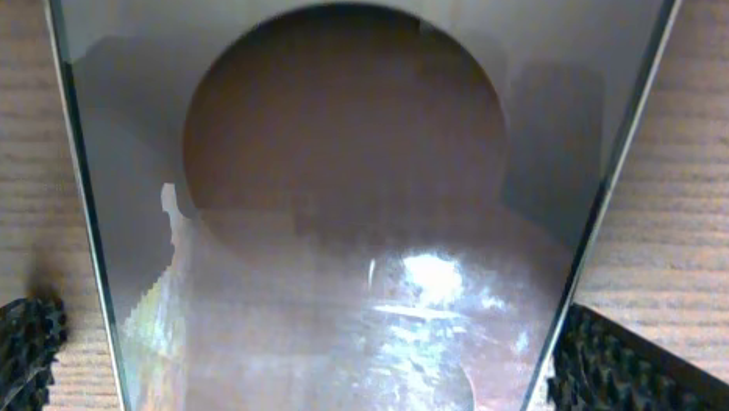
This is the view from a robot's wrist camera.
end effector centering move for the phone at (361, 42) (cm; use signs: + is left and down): [-0.8, -5.4]
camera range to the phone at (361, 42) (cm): 7.2
